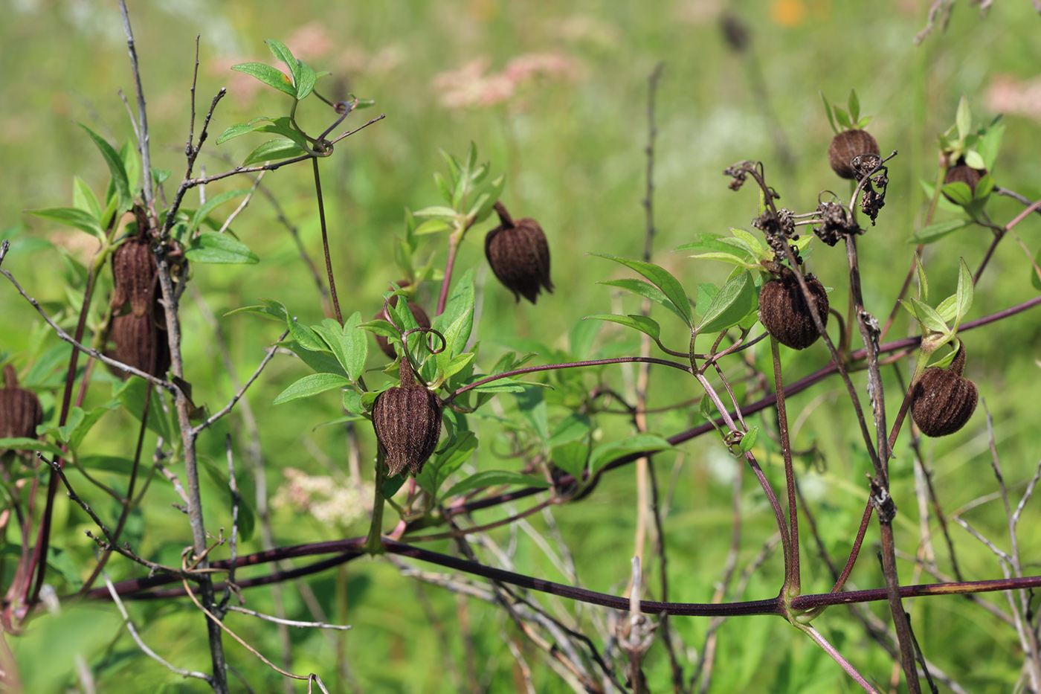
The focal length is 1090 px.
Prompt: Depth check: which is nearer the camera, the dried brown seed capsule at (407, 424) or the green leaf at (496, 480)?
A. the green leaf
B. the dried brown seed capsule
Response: B.

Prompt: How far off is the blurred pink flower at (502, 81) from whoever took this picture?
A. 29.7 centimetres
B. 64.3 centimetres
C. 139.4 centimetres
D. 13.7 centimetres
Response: B.

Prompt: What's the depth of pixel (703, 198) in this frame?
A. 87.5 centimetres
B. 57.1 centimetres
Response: A.

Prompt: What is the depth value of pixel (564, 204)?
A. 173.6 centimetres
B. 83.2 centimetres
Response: B.

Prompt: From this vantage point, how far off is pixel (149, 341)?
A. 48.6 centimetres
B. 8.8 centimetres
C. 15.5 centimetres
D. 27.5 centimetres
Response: D.

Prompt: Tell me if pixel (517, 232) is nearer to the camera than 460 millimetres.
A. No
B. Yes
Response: B.

